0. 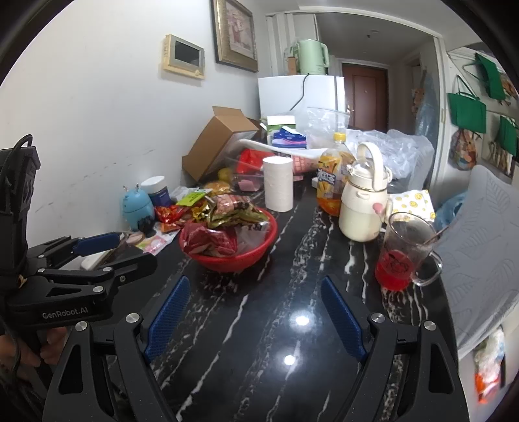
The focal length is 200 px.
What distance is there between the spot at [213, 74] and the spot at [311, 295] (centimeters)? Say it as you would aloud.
ninety-five centimetres
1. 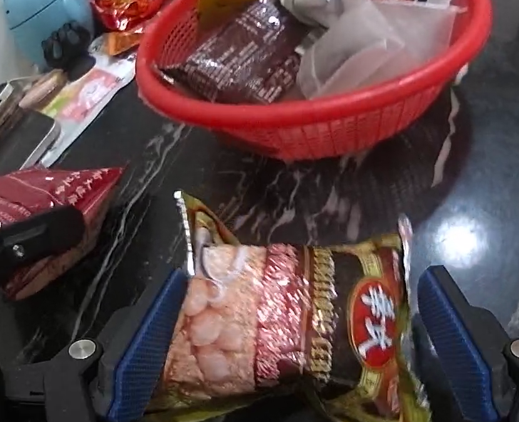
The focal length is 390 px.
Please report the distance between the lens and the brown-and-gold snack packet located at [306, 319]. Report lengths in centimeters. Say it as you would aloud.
ten centimetres
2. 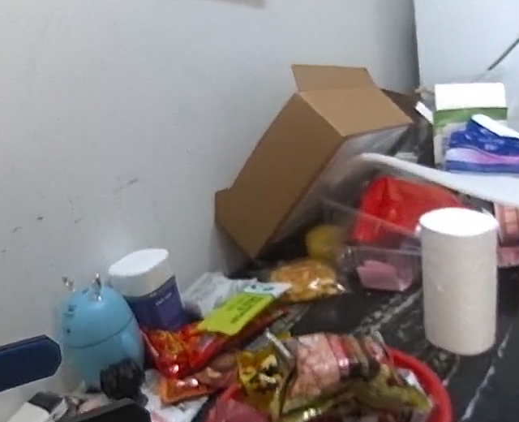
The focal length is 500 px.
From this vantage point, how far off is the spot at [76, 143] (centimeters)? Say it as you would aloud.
fifty-five centimetres
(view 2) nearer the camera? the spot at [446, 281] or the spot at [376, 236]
the spot at [446, 281]
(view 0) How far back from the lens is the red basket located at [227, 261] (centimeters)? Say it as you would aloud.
twenty-nine centimetres
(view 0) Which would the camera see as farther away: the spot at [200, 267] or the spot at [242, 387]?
the spot at [200, 267]
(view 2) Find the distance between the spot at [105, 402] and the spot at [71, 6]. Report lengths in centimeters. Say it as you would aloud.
forty-three centimetres
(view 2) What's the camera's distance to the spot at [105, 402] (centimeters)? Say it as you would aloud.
forty-seven centimetres
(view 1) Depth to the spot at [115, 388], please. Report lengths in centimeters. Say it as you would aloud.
seven centimetres
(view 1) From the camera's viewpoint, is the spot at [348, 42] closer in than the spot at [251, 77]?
yes
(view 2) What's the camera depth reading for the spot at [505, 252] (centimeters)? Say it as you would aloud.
sixty-two centimetres
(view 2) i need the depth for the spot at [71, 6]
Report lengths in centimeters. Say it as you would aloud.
fifty-two centimetres
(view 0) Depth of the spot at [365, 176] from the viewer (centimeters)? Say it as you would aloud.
thirty-one centimetres
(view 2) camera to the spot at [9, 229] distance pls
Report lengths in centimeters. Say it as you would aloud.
forty-eight centimetres
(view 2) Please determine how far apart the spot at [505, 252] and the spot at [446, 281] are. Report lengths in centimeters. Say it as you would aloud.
twenty-four centimetres
